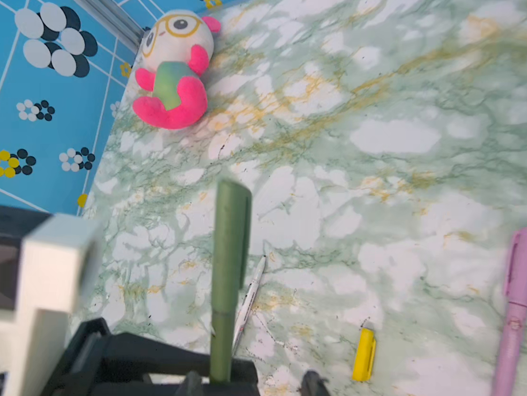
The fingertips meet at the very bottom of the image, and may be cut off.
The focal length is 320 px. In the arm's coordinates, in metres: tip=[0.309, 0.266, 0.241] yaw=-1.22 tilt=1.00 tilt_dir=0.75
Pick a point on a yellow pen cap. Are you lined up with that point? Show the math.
Yellow pen cap: pixel (364, 354)
Spot straight below the gripper: (246, 388)
Error right in the image ≈ -0.012 m (measured parallel to the ground, though from here the point appears right of the landing spot)
Error up in the image ≈ 0.010 m
Image right, in the arm's axes = (cos(yaw), sin(yaw)) = (cos(-1.22), sin(-1.22)) = (0.344, -0.939)
Image up, in the arm's axes = (-sin(yaw), cos(yaw)) = (0.939, 0.344)
Move = error right * image right + error up * image up = -0.012 * (0.344, -0.939) + 0.010 * (0.939, 0.344) = (0.005, 0.015) m
New position = tip + move = (0.309, 0.266) + (0.005, 0.015) = (0.314, 0.281) m
Distance to move = sqrt(0.005^2 + 0.015^2) = 0.016 m
Lined up (within 0.02 m)? 0.016 < 0.02, so yes
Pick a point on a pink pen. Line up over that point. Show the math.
Pink pen: pixel (513, 325)
Spot straight below the gripper: (246, 388)
Error right in the image ≈ 0.095 m
Error up in the image ≈ 0.026 m
Image right, in the arm's axes = (cos(yaw), sin(yaw)) = (cos(-1.22), sin(-1.22)) = (0.344, -0.939)
Image up, in the arm's axes = (-sin(yaw), cos(yaw)) = (0.939, 0.344)
Move = error right * image right + error up * image up = 0.095 * (0.344, -0.939) + 0.026 * (0.939, 0.344) = (0.057, -0.080) m
New position = tip + move = (0.309, 0.266) + (0.057, -0.080) = (0.366, 0.186) m
Distance to move = sqrt(0.057^2 + (-0.080)^2) = 0.098 m
Lined up before the move (within 0.02 m)? 0.098 >= 0.02, so no
